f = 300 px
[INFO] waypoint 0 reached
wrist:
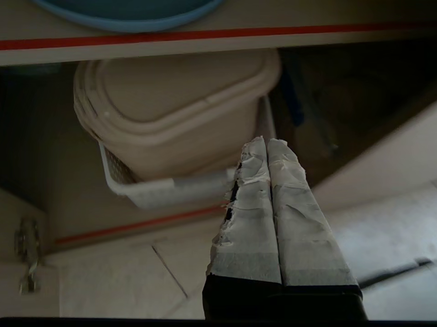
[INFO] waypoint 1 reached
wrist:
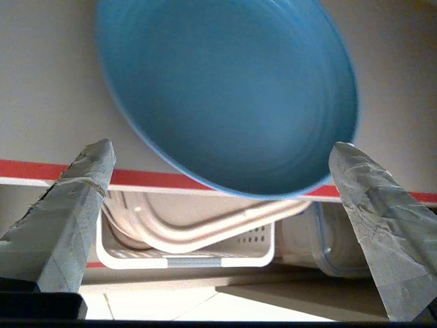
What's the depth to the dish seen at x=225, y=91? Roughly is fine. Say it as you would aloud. Twenty-two centimetres.
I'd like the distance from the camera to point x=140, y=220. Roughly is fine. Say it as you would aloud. Twenty-seven centimetres.
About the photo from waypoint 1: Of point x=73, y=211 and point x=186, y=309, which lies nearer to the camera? Point x=73, y=211.
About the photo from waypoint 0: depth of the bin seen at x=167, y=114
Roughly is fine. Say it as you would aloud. Thirty-four centimetres.
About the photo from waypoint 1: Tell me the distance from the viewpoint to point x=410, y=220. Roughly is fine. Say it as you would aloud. Nine centimetres.
